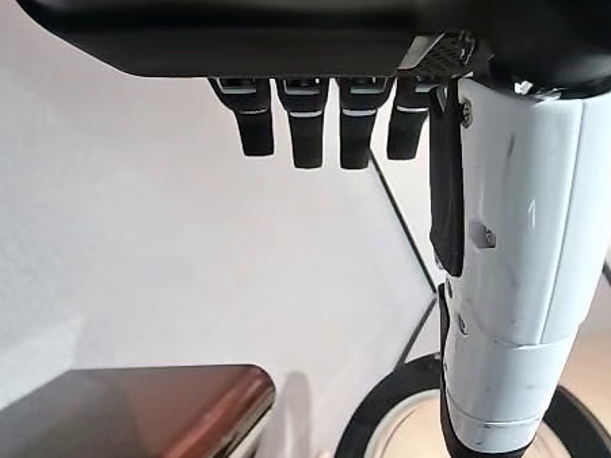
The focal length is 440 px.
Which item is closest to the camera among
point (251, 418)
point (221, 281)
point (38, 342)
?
point (251, 418)

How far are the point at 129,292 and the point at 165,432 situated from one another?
0.369m

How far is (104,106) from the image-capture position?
0.774 m

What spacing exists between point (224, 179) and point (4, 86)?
449 mm

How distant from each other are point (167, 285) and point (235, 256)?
0.648ft

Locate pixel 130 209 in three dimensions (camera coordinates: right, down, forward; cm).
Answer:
(-30.0, -3.6, 77.7)

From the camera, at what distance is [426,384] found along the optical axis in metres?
0.709

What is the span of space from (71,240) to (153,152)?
24.0 cm

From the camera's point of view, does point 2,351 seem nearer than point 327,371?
Yes

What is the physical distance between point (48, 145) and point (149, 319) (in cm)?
31.6

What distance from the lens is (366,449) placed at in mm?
645

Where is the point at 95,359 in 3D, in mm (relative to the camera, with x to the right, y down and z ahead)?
(-304, 188, 677)

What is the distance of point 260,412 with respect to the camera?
1.522 feet

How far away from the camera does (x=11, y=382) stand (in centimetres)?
58.5

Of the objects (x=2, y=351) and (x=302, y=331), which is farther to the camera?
(x=302, y=331)

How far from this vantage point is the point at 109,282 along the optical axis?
2.355ft

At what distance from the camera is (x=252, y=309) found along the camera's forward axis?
3.243 ft

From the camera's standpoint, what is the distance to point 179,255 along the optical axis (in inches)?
33.32

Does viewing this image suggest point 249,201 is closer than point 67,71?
No

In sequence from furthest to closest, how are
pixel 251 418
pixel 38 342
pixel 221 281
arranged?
pixel 221 281 > pixel 38 342 > pixel 251 418

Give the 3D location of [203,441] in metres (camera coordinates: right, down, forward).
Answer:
(-0.088, 0.185, 0.408)

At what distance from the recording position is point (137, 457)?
393mm

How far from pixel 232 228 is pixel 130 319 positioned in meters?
0.316
